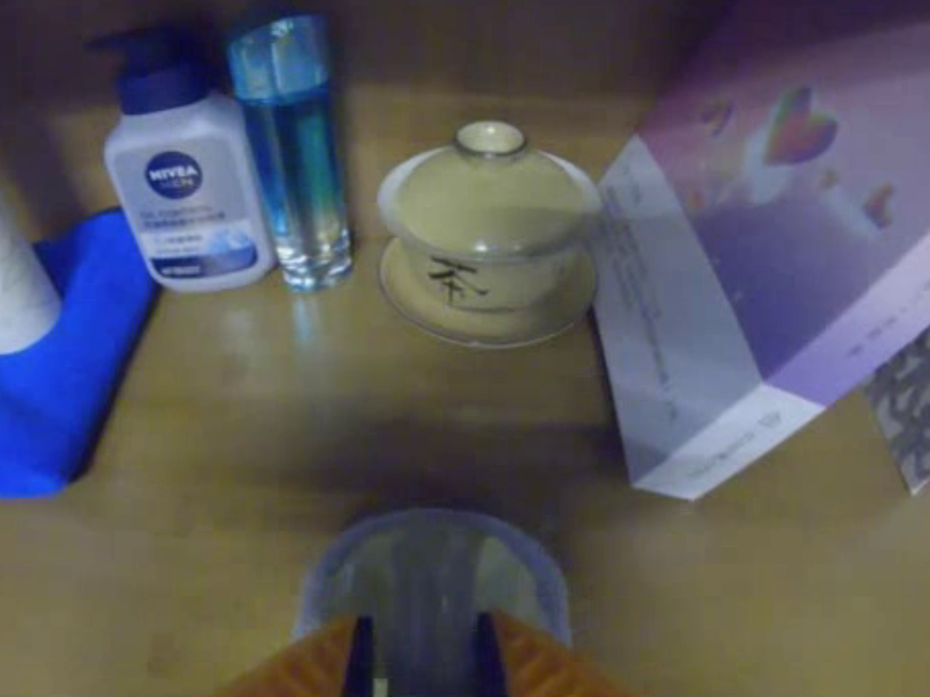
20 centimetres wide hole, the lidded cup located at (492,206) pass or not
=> Yes.
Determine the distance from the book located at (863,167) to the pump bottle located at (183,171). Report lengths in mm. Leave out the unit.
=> 227
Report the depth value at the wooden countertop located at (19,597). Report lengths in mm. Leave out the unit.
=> 178
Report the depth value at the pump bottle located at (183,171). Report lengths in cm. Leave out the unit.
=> 23.0
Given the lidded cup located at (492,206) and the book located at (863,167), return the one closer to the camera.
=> book
